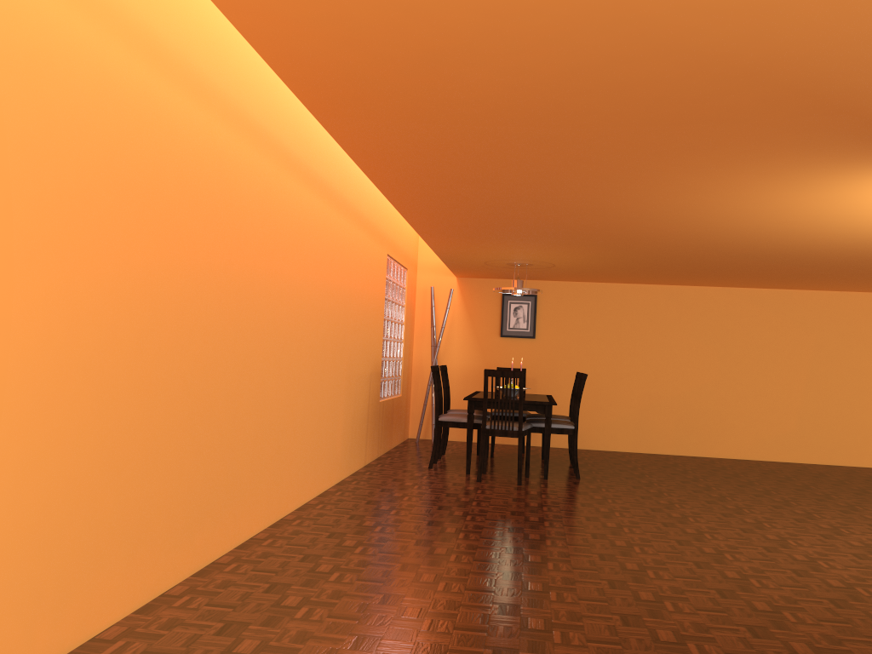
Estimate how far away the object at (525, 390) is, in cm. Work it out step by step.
Edge pixels: (496, 387), (526, 395)
True size ≈ 25.9 cm
Size in pixels = √((526 − 496)² + (395 − 387)²) = 31 px
Focal length ≈ 760 px
Distance from the camera = focal length × true size ÷ size in pixels = 760 × 25.9 ÷ 31 = 635.0 cm
